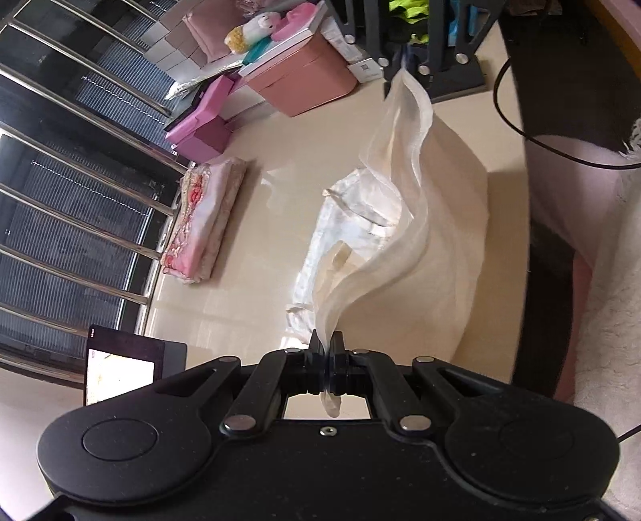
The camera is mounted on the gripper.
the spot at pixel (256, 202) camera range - 531 mm
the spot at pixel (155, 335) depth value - 641 mm
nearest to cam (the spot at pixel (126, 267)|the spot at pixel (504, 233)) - the spot at pixel (504, 233)
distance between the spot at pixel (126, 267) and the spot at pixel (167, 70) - 566 mm
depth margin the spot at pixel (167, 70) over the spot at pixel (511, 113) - 326 mm
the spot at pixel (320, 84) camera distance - 458 mm
